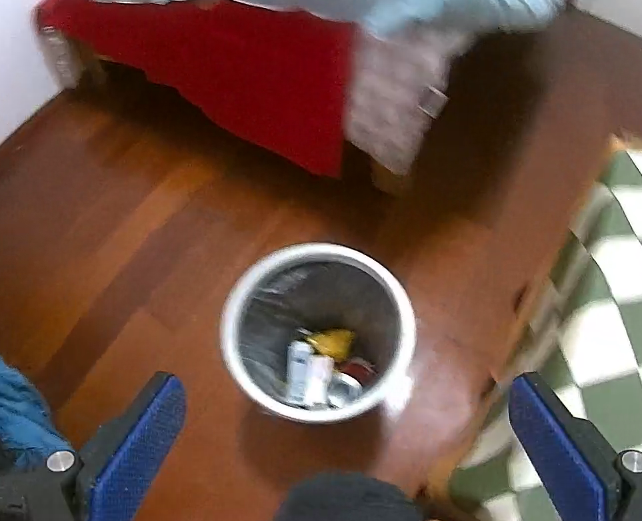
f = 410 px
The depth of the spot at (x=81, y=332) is 33.1 inches.
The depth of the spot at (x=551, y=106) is 46.7 inches.
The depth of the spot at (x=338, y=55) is 26.9 inches.
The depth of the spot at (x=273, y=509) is 24.4 inches.
